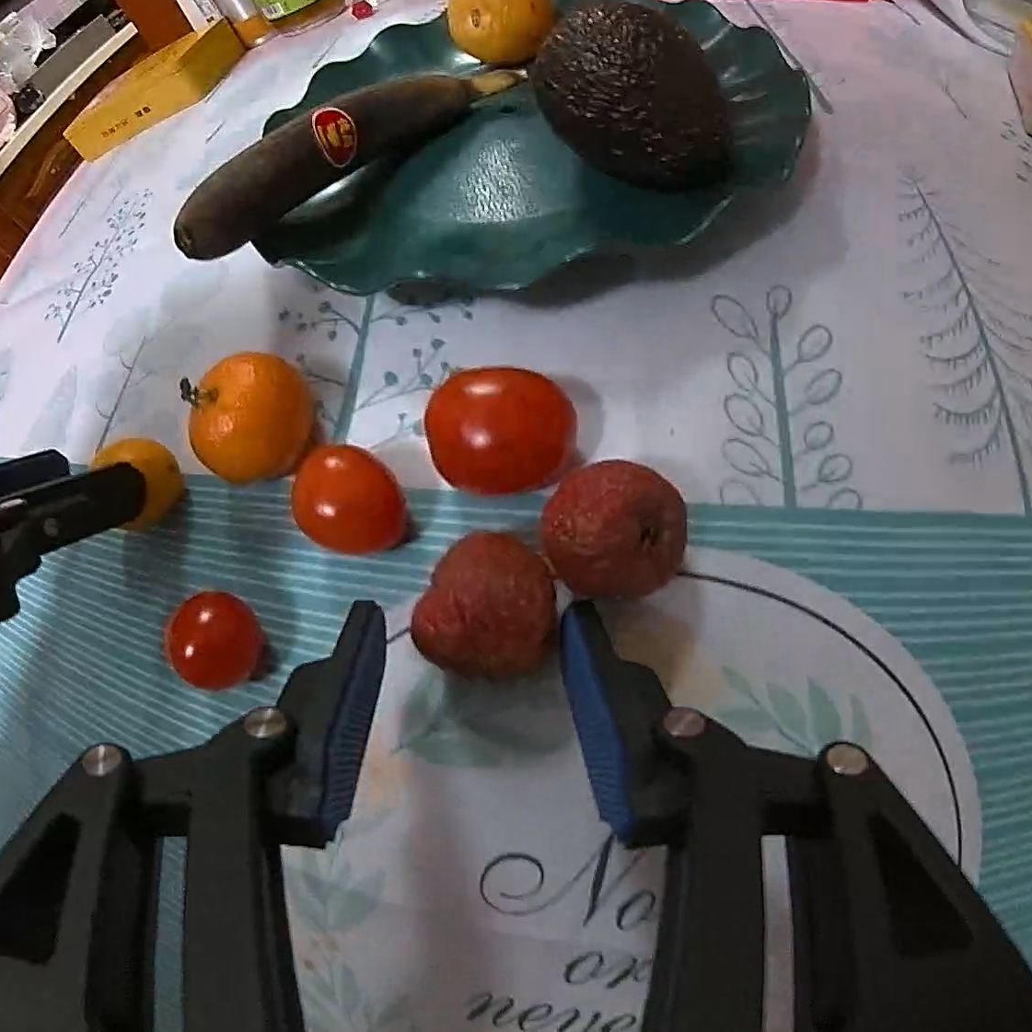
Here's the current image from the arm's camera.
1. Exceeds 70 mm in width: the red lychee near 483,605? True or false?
false
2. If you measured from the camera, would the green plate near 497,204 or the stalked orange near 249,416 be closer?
stalked orange
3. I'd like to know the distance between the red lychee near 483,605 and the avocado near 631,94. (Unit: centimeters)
14.6
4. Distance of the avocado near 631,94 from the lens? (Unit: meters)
0.134
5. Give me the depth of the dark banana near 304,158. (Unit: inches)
6.5
